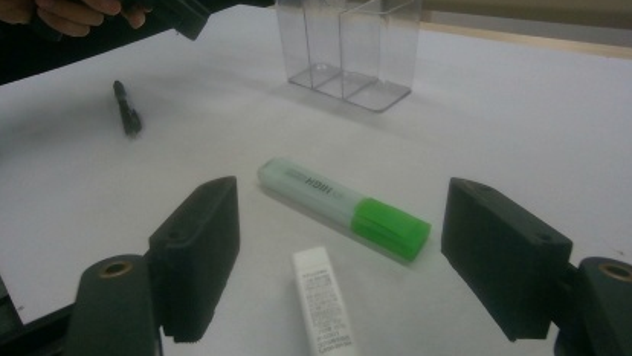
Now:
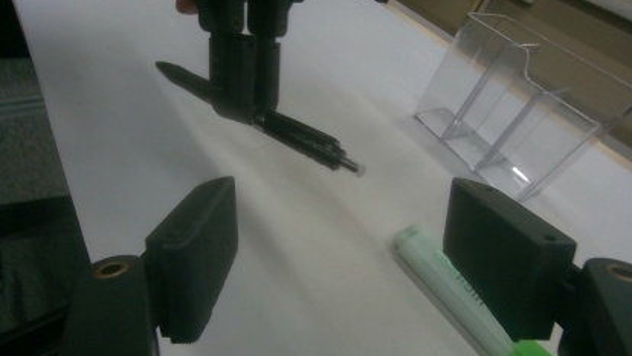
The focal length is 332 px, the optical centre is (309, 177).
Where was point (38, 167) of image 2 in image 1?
hidden
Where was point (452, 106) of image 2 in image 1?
[305, 57]
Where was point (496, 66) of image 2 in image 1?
[308, 8]
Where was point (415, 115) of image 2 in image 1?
[290, 80]
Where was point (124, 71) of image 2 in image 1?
[29, 146]
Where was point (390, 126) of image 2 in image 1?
[266, 97]
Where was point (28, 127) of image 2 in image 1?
hidden
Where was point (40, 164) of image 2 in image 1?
hidden
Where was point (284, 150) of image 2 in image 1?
[167, 150]
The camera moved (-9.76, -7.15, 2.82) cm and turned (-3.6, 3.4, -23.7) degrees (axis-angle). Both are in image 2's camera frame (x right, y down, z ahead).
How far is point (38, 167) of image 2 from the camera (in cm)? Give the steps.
In image 1: hidden, so can't triangulate
Estimated depth ≈ 97.9 cm
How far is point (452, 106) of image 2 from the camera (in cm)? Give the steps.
In image 1: (305, 57)
Lens distortion: small
Without the rotation = (305, 57) rotated by (3.6, -3.4, 23.7) degrees = (340, 38)
Shift in x = 340 - 452 = -112 px
Pixels from centre = 340 - 309 = 31 px
Depth = (focal length * move right - pixels from centre * move ahead) / shift = (332 * (-9.76) - 31 * 2.82) / (-112) = (-3240.32 - 87.42) / (-112) = -3327.74 / (-112) = 29.7 cm
